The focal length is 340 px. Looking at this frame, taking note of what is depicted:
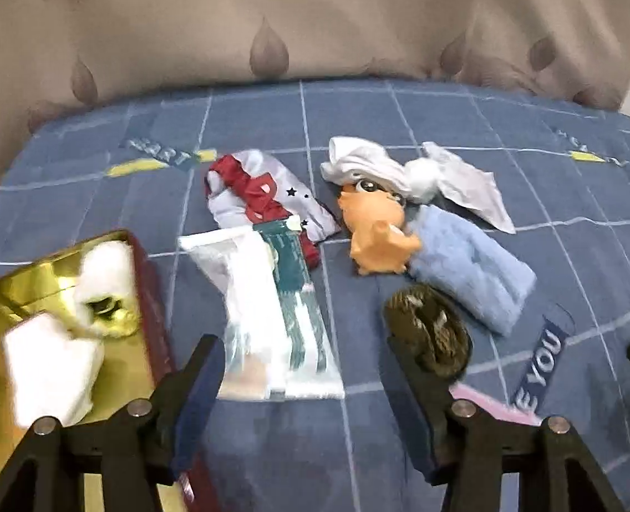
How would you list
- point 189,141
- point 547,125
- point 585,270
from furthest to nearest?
point 547,125, point 189,141, point 585,270

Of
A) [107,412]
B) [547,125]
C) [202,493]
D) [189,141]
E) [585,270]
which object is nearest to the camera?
[202,493]

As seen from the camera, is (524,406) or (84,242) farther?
(84,242)

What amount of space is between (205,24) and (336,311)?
1.224 feet

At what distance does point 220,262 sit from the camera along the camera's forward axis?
21.8 cm

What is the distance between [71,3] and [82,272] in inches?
14.31

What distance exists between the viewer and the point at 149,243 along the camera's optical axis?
11.33 inches

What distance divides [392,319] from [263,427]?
11.4 centimetres

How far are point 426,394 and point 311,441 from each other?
145 mm

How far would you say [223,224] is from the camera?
276 millimetres

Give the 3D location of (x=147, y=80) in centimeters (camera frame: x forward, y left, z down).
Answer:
(39.6, 23.7, -25.1)

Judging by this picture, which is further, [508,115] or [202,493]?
[508,115]

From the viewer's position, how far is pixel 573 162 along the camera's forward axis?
1.213 feet

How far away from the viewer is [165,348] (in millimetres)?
216

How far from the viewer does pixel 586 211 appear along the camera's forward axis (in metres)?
0.317

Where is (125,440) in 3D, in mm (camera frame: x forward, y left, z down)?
(60, 42, 42)

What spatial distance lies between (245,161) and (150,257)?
12.2 cm

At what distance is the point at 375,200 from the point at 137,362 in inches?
8.72

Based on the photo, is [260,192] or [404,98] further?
[404,98]

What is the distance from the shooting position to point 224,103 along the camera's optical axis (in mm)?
411

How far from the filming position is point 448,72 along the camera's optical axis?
443 millimetres

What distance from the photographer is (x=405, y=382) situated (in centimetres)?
8.9

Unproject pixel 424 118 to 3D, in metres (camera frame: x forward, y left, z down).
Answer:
(0.400, -0.143, -0.176)
